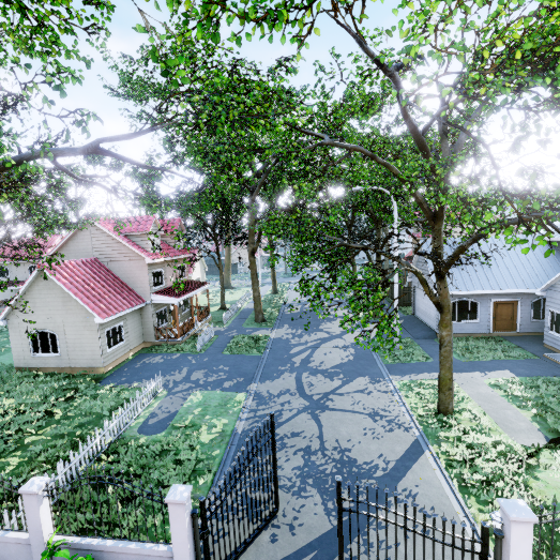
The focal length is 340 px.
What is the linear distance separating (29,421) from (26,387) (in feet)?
13.4

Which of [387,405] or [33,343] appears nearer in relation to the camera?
[387,405]

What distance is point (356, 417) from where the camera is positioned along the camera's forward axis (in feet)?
47.0

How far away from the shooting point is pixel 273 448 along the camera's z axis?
9.08m

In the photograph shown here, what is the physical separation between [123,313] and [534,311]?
85.9 ft

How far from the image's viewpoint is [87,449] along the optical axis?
36.3ft

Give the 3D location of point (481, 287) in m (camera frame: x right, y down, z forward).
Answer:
(12.71, 0.52, 22.86)

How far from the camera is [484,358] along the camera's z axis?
19715mm

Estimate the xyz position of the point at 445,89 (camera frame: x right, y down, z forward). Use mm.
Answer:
(2285, -2648, 5012)

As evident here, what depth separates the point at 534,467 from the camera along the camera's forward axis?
1089cm

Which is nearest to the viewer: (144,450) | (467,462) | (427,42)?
(427,42)

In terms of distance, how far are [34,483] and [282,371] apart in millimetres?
13650

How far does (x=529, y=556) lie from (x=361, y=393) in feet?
33.6

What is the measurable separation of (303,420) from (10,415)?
12829 mm

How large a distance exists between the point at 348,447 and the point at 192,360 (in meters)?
12.1

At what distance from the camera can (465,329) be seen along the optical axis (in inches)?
928

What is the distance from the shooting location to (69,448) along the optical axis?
11904 mm

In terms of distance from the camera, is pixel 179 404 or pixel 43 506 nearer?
pixel 43 506

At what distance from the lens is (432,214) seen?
12.9 meters

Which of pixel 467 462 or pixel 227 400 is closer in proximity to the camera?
pixel 467 462

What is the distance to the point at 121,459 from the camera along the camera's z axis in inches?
457

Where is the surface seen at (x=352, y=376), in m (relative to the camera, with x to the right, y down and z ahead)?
(3.78, 5.15, 18.43)

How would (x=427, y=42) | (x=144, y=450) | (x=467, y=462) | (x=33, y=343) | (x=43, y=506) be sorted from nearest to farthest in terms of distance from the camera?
(x=427, y=42) → (x=43, y=506) → (x=467, y=462) → (x=144, y=450) → (x=33, y=343)
